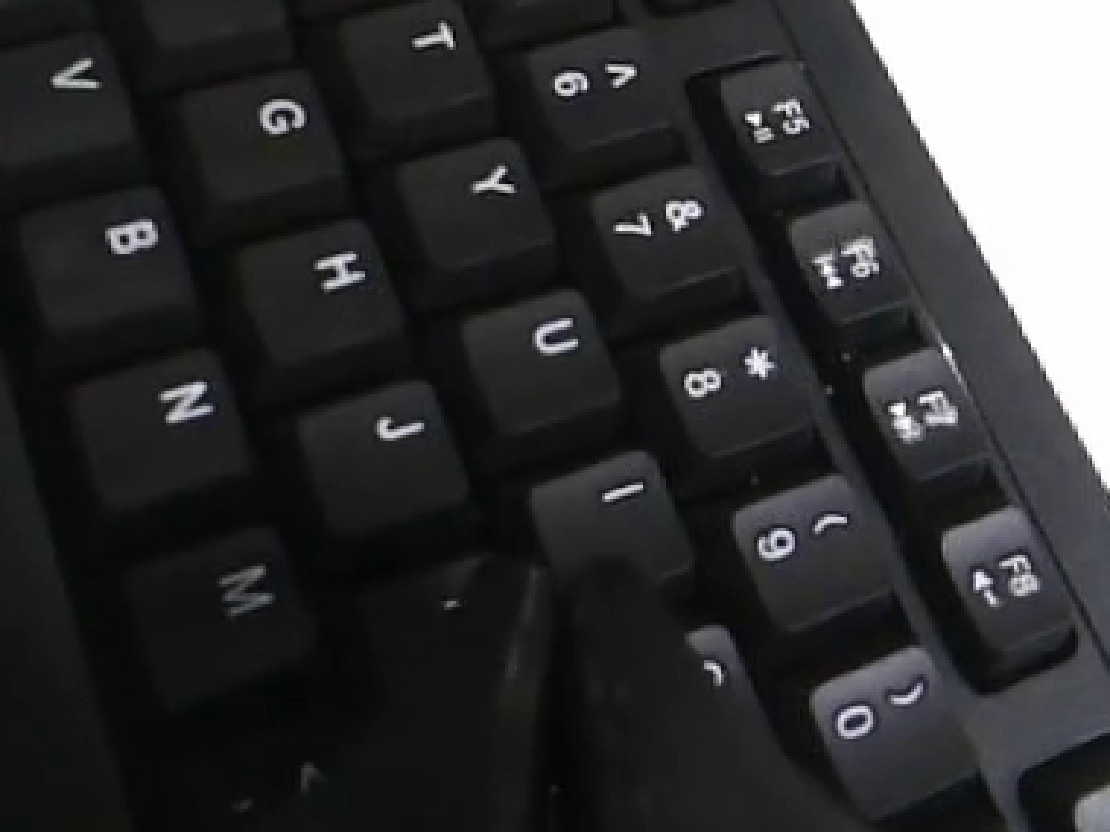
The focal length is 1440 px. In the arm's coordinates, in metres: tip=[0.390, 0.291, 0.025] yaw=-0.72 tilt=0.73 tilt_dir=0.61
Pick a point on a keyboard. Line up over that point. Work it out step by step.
Keyboard: at (238, 162)
Going straight down, the gripper lands at: (511, 753)
Error right in the picture ≈ -0.030 m
Error up in the picture ≈ 0.060 m
Picture right, in the arm's axes = (cos(yaw), sin(yaw)) = (cos(-0.72), sin(-0.72)) = (0.752, -0.659)
Picture up, in the arm's axes = (-sin(yaw), cos(yaw)) = (0.659, 0.752)
Move = error right × picture right + error up × picture up = -0.030 × (0.752, -0.659) + 0.060 × (0.659, 0.752) = (0.017, 0.065) m
Goal = tip + move = (0.390, 0.291) + (0.017, 0.065) = (0.407, 0.356) m
Distance to move = √(0.017² + 0.065²) = 0.067 m
Lined up to begin with (within 0.02 m)? 0.067 ≥ 0.02, so no
